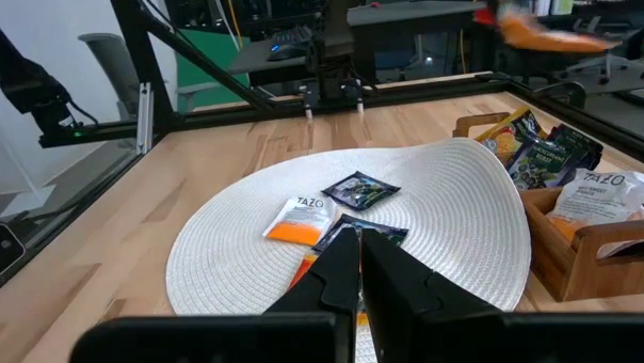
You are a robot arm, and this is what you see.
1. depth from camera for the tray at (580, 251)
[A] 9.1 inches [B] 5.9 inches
A
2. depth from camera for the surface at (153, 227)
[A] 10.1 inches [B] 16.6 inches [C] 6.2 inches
B
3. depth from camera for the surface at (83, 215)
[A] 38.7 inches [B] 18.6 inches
B
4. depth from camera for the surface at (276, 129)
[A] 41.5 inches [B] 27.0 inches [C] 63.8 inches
B
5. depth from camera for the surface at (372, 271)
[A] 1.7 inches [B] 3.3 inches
B
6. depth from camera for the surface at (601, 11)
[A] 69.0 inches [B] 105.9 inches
B
